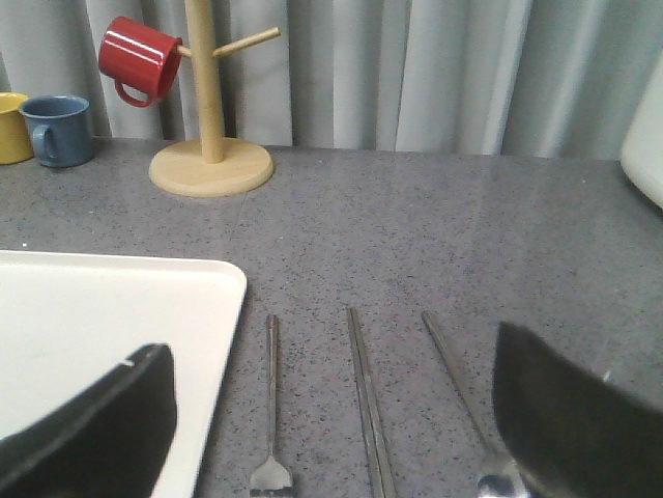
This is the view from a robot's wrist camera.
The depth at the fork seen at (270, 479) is 0.299m.
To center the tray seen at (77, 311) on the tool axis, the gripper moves 0.208m left and 0.131m down.
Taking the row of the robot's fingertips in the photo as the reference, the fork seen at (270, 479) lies below it.
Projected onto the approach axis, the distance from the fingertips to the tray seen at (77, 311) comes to 0.268m.
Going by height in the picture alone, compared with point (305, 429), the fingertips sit higher.
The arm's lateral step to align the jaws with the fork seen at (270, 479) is 0.037m left.
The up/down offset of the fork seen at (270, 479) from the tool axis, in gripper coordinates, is 0.166m down.
